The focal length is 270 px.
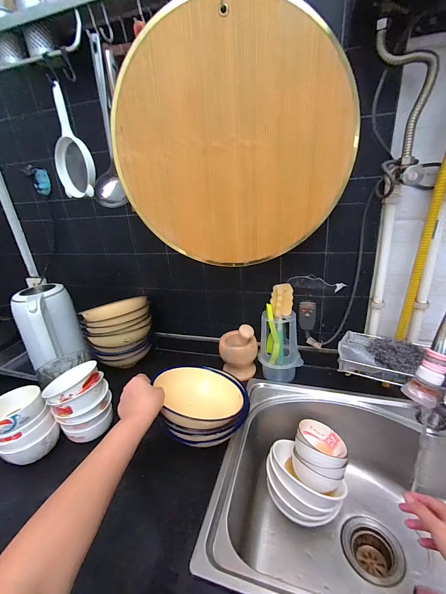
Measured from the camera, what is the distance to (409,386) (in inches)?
14.86

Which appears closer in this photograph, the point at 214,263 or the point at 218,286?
the point at 214,263

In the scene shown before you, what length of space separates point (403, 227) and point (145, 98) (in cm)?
58.3

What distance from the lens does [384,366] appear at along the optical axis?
55.2 centimetres

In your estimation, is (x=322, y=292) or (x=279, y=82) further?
(x=322, y=292)

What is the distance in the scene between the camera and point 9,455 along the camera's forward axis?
527mm

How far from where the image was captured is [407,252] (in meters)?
0.608

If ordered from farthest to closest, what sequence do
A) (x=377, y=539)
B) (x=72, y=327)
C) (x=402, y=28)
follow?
(x=72, y=327) → (x=377, y=539) → (x=402, y=28)

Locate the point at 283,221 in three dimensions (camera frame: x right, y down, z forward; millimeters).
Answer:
(127, -158, 565)

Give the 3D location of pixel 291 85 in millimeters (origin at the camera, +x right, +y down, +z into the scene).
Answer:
(120, -372, 476)

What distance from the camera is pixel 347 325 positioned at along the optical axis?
71.2cm

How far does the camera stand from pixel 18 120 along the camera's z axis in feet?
2.766

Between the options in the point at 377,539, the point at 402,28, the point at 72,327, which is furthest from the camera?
the point at 72,327

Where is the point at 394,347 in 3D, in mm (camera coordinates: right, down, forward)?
(353, 103, 558)

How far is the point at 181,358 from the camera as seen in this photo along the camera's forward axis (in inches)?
35.65

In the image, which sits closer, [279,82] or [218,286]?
[279,82]

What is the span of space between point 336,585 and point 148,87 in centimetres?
97.6

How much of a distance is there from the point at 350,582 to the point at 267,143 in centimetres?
83.7

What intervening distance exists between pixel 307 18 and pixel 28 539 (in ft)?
2.521

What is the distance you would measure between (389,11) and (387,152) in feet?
0.674

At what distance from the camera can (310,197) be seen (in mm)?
546

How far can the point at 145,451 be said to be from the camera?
566 millimetres

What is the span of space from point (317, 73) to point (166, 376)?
0.627 m
